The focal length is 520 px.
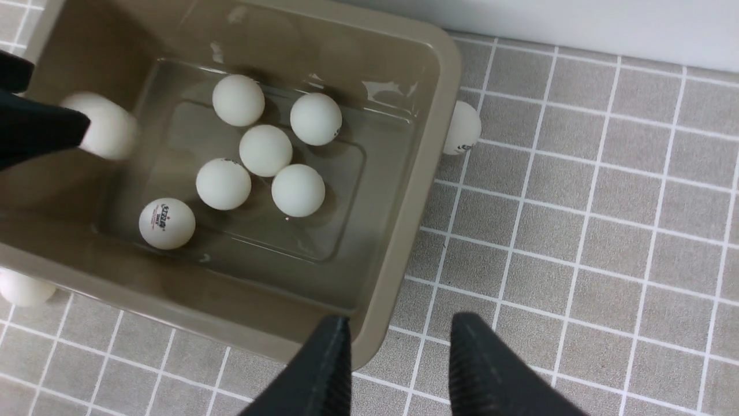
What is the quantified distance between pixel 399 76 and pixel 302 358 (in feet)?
1.014

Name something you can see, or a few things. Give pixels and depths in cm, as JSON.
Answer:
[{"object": "printed logo", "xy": [167, 222], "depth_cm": 39.8}]

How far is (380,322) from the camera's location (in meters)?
0.307

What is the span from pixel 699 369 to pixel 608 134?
178mm

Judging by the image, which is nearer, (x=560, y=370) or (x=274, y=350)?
(x=274, y=350)

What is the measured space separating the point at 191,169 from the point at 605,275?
13.22 inches

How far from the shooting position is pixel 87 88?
410 millimetres

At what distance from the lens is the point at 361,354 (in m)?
0.305

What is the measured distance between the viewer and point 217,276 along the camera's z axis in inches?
16.22

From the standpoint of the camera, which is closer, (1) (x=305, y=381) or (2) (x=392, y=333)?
(1) (x=305, y=381)

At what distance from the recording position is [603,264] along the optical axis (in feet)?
1.256

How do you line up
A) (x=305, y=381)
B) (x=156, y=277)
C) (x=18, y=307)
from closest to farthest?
(x=305, y=381) → (x=156, y=277) → (x=18, y=307)

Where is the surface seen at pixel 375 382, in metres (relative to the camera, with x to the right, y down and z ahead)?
(-0.004, 0.122, 0.389)

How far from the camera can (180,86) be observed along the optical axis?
0.454m

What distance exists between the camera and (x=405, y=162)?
414 mm

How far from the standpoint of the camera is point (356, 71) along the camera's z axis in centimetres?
38.6

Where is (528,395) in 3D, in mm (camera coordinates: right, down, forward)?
(23, 27, 81)

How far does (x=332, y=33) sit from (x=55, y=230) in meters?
0.260
